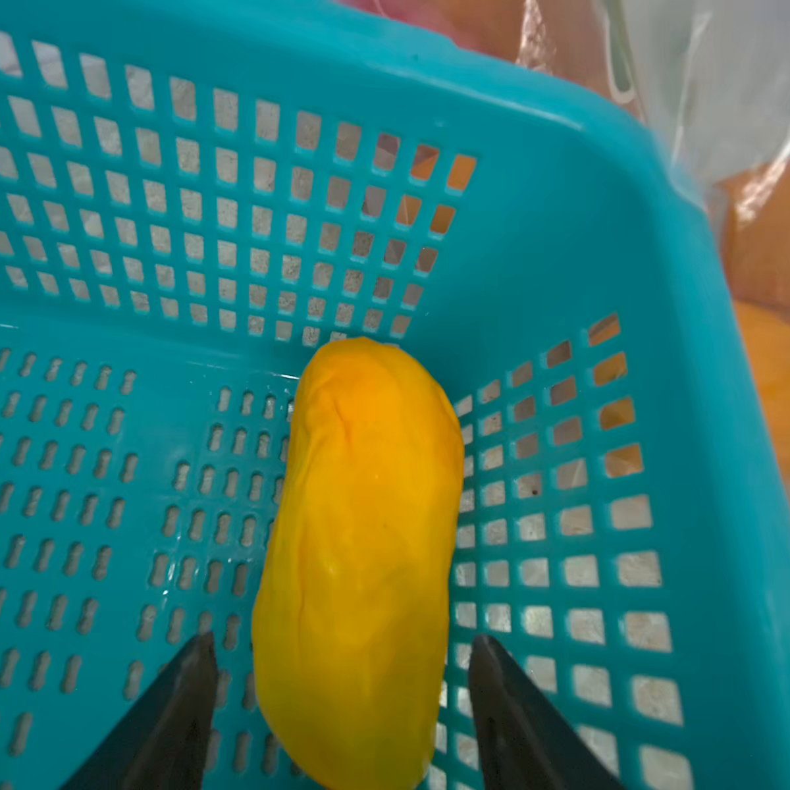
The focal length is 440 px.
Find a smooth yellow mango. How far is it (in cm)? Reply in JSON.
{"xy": [351, 618], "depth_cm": 10.4}
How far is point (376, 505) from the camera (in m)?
0.11
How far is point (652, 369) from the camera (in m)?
0.10
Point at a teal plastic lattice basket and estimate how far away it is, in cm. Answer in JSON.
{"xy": [62, 215], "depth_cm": 14.5}
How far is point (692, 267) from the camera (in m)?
0.10
